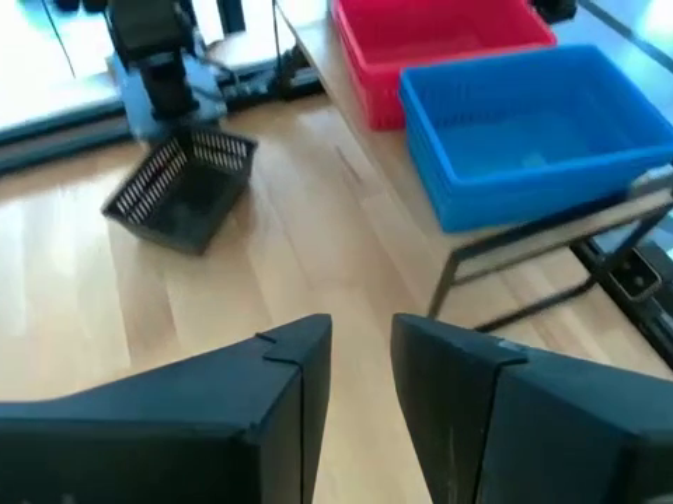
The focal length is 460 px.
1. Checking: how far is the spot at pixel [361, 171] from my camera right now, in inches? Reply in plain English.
In this image, the depth of the spot at pixel [361, 171] is roughly 23.7 in.
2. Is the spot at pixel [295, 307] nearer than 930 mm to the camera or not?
yes
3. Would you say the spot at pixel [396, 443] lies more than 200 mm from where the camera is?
yes
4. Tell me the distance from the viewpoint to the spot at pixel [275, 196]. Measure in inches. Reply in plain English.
The estimated depth of the spot at pixel [275, 196] from the camera is 22.6 in.
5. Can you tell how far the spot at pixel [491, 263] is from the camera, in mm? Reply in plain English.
The spot at pixel [491, 263] sits 311 mm from the camera.
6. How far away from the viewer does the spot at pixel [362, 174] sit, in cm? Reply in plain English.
The camera sees the spot at pixel [362, 174] at a depth of 59.8 cm.
